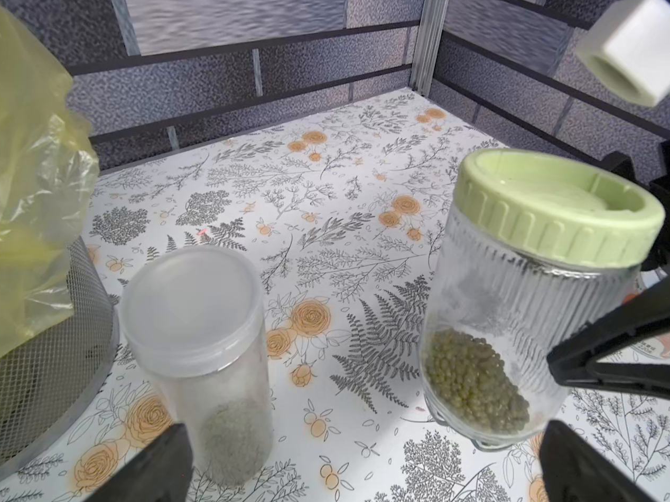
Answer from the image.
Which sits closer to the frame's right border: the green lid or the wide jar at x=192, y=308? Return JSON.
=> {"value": "the green lid"}
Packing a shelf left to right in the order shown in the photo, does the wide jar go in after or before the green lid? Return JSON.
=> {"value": "before"}
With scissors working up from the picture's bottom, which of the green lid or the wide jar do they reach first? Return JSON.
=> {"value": "the wide jar"}
